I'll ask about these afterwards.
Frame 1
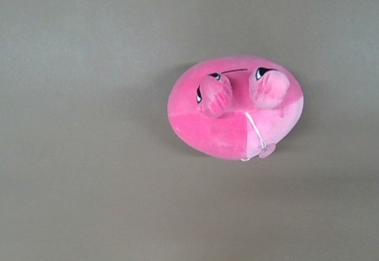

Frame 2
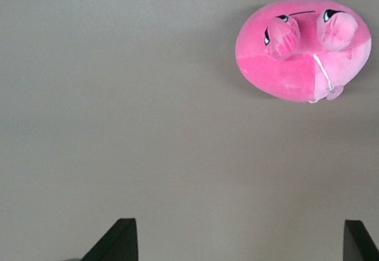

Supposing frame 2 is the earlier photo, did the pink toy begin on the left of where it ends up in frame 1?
No.
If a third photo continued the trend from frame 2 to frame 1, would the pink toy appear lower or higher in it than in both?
Lower.
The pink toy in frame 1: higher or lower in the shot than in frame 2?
Lower.
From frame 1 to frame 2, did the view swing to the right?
No.
